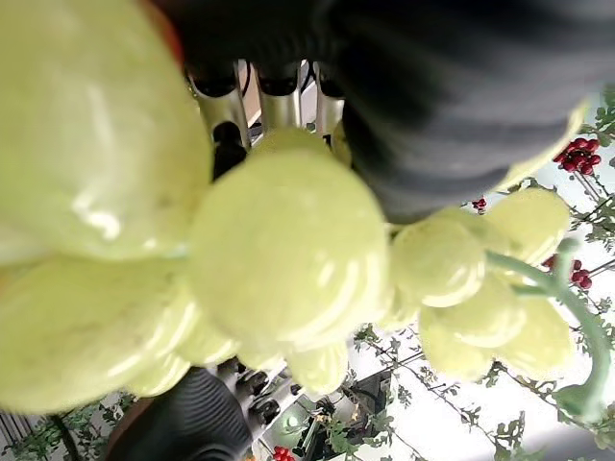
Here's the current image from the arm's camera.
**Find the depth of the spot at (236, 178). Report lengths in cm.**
6.2 centimeters

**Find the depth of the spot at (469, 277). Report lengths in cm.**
7.0 centimeters

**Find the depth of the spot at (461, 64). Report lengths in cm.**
4.8 centimeters

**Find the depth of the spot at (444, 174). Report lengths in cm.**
6.4 centimeters

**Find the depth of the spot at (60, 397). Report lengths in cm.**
5.8 centimeters

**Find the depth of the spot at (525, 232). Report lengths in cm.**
8.4 centimeters

